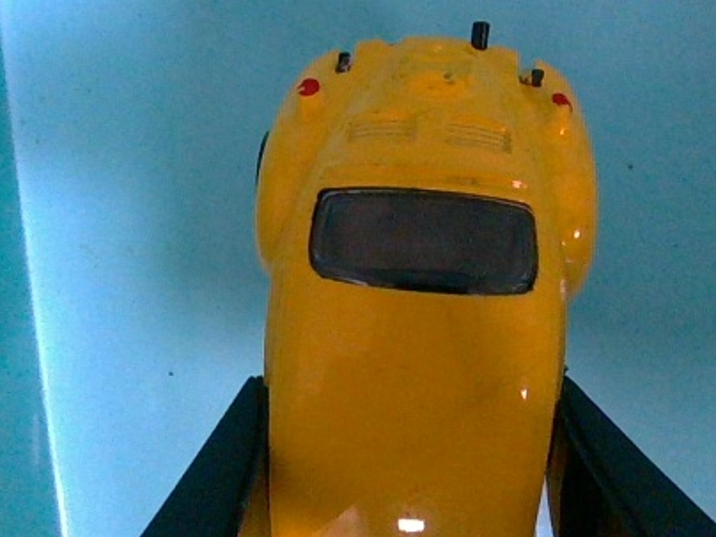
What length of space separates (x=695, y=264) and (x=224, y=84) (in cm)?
9.2

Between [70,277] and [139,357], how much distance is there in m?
0.02

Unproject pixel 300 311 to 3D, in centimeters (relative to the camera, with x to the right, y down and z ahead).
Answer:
(-0.7, 0.5, 8.3)

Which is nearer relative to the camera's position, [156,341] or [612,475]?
[612,475]

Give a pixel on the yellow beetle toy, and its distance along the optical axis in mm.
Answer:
(420, 332), 81 mm

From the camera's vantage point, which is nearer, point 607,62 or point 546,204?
point 546,204

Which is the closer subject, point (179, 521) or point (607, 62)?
point (179, 521)

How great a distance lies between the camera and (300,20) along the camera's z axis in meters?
0.13

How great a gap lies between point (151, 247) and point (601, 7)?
0.09 meters

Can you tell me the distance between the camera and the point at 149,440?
144 mm

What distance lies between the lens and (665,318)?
0.430 feet

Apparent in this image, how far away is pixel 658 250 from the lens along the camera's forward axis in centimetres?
12.9

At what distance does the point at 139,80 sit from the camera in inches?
5.22

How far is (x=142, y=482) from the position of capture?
0.15 m

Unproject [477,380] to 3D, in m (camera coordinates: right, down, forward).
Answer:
(0.013, 0.012, 0.081)

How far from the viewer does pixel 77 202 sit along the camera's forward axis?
0.14 meters

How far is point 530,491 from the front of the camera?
8.4 centimetres

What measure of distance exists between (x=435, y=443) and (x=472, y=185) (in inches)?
1.18
